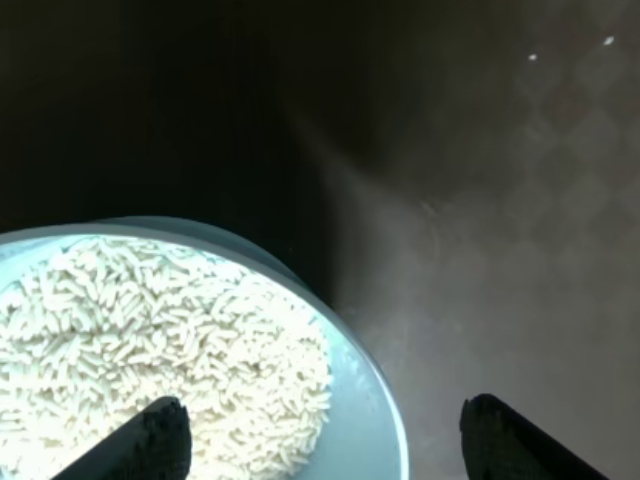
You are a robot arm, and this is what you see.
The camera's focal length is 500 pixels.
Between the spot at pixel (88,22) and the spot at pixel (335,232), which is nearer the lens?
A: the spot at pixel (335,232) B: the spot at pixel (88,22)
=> B: the spot at pixel (88,22)
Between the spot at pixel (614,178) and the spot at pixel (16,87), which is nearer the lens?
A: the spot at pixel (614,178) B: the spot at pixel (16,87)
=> B: the spot at pixel (16,87)
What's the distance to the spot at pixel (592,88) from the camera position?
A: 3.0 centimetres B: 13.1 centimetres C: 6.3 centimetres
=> B: 13.1 centimetres
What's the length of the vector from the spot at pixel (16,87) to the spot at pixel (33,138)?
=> 1.2 centimetres
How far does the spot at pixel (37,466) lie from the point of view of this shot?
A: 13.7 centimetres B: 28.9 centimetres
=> A: 13.7 centimetres
